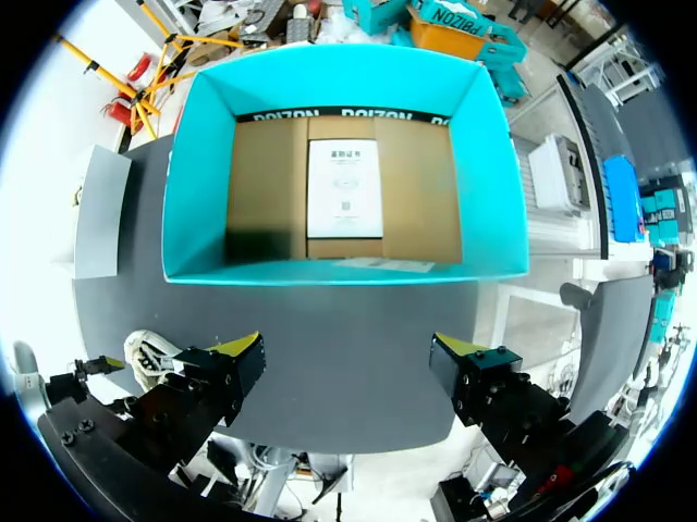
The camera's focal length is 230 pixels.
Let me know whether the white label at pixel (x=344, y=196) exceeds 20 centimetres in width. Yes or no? no
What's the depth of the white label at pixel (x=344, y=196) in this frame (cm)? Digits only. 34.8
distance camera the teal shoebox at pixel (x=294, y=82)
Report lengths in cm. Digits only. 25.5
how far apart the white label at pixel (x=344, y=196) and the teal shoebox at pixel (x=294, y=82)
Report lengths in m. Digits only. 0.198
